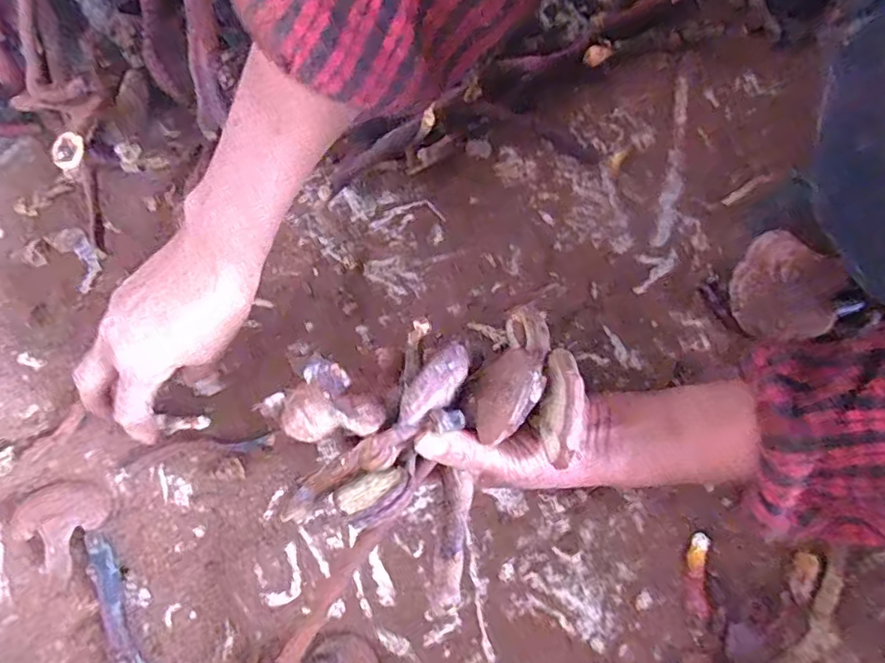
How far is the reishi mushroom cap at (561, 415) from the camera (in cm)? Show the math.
Edges: (568, 350), (555, 468)
Real size ≈ 6.0 cm
Size in pixels = √((568 - 555)² + (468 - 350)²) = 119 px
Focal length ≈ 570 px
Depth = focal length × real size / size in pixels = 570 × 6.0 / 119 = 28.7 cm
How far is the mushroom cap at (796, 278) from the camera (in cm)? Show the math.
Edges: (728, 284), (848, 284)
Real size ≈ 8.4 cm
Size in pixels = 848 - 728 = 120 px
Depth = focal length × real size / size in pixels = 570 × 8.4 / 120 = 39.9 cm
